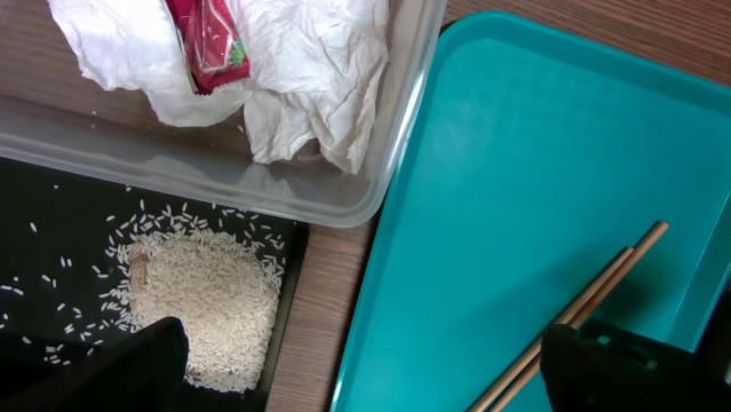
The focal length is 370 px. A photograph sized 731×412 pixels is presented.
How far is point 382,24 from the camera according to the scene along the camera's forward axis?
0.785 ft

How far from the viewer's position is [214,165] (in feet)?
0.733

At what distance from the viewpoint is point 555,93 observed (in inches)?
10.96

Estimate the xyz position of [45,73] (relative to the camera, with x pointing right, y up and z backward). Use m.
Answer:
(-0.209, 0.086, -0.241)

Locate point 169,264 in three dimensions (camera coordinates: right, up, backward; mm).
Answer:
(-143, -43, -271)

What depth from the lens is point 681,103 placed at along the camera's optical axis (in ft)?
0.955

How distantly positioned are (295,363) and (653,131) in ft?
1.125

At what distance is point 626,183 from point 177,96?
0.342 meters

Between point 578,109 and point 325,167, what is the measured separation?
198 mm

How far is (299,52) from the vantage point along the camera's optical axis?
0.733ft

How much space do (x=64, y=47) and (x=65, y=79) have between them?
0.066 ft

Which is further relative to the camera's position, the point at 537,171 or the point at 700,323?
the point at 700,323

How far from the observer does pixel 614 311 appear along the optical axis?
0.322m

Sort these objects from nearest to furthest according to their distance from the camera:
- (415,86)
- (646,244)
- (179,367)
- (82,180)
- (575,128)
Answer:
(179,367) → (415,86) → (82,180) → (575,128) → (646,244)

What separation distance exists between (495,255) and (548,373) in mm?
215

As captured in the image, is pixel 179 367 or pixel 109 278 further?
pixel 109 278

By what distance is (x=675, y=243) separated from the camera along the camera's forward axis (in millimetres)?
315

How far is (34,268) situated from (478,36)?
357 mm

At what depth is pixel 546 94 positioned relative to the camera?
10.93 inches

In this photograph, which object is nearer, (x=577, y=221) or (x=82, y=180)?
(x=82, y=180)

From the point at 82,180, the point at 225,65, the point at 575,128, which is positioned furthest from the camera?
the point at 575,128

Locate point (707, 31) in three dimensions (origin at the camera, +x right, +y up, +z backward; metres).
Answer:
(0.263, 0.134, -0.283)

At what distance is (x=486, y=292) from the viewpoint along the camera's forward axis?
0.305 meters
